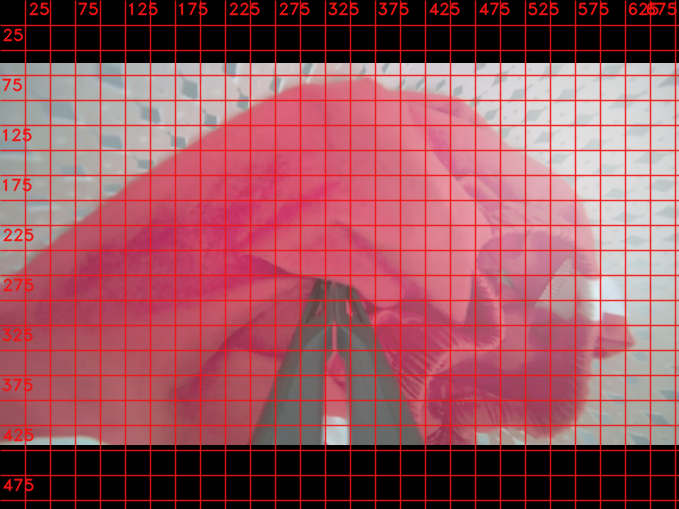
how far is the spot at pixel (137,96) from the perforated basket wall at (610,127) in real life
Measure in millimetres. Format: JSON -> {"value_mm": 153}
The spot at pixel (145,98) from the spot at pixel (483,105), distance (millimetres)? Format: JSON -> {"value_mm": 126}
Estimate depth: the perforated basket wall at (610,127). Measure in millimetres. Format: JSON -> {"value_mm": 82}
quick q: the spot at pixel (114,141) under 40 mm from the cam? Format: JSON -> {"value": false}
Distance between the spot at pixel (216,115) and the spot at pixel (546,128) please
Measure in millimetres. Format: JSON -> {"value_mm": 127}
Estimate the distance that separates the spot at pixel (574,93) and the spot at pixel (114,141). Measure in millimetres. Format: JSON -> {"value_mm": 155}
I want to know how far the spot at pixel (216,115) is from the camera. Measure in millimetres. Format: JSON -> {"value_mm": 94}
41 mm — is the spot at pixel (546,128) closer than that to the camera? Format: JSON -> {"value": false}
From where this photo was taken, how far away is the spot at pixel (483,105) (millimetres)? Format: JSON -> {"value_mm": 108}
